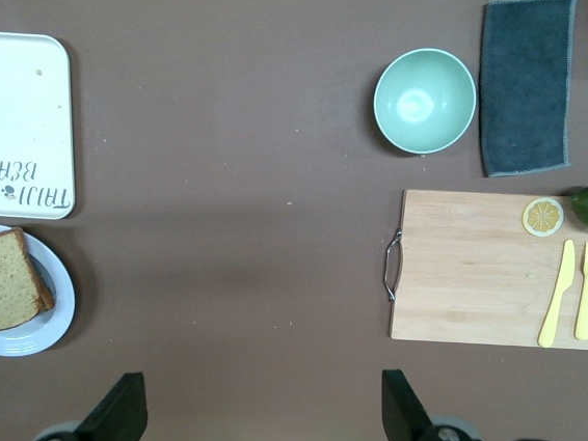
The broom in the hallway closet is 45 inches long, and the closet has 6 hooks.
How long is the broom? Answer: 45 inches
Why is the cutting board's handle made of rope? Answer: It isn't; the handle is metal.
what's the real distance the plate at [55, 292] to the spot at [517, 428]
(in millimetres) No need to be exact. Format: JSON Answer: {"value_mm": 782}
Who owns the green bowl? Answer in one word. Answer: Unknown
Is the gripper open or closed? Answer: The gripper is open, with its two fingers spread wide apart.
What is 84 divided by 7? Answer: 84 divided by 7 is 12.
